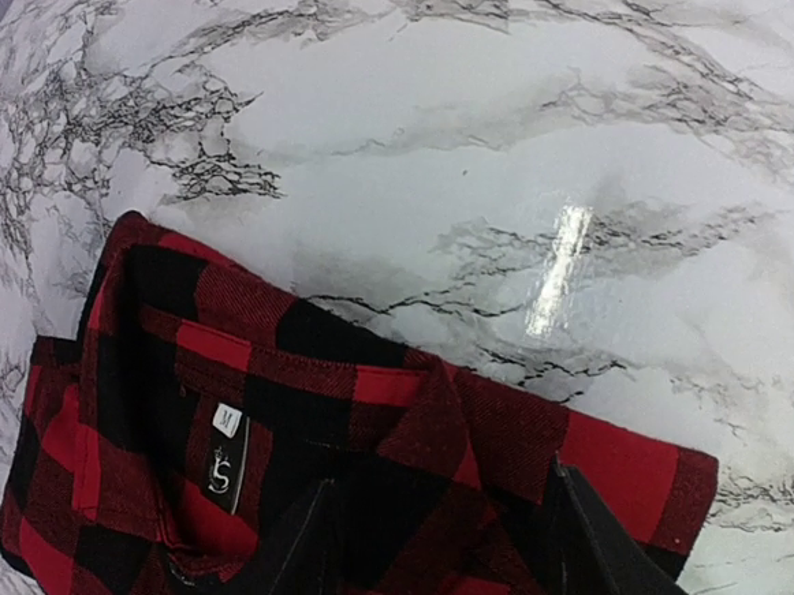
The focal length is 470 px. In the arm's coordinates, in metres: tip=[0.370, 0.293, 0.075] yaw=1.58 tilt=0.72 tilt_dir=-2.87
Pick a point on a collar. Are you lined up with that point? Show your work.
Collar: at (325, 373)
Going straight down, the gripper lands at: (449, 479)
Gap right in the image: about -0.033 m
Gap up in the image: about 0.029 m
Image right, in the arm's axes = (cos(yaw), sin(yaw)) = (cos(1.58), sin(1.58)) = (-0.009, 1.000)
Image up, in the arm's axes = (-sin(yaw), cos(yaw)) = (-1.000, -0.009)
Move = gap right * image right + gap up * image up = -0.033 * (-0.009, 1.000) + 0.029 * (-1.000, -0.009) = (-0.029, -0.033) m
Target = tip + move = (0.370, 0.293) + (-0.029, -0.033) = (0.341, 0.260) m
Distance to move = sqrt((-0.029)^2 + (-0.033)^2) = 0.044 m
Lined up (within 0.02 m)? 0.044 >= 0.02, so no
